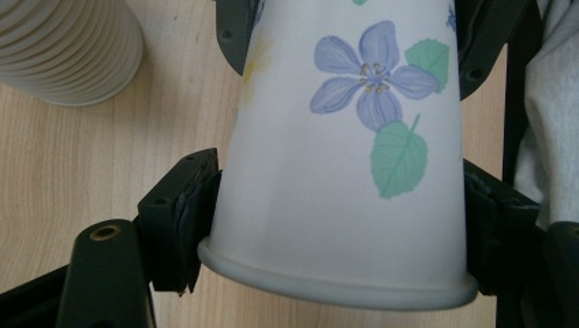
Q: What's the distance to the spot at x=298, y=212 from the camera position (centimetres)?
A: around 5.1 centimetres
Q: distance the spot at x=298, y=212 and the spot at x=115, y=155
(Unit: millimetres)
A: around 153 millimetres
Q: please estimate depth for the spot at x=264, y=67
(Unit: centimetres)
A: around 6.1 centimetres
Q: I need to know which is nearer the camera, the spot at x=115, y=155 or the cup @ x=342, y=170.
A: the cup @ x=342, y=170
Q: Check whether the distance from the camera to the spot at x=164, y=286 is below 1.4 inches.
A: no
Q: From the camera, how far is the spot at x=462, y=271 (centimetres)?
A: around 5.8 centimetres
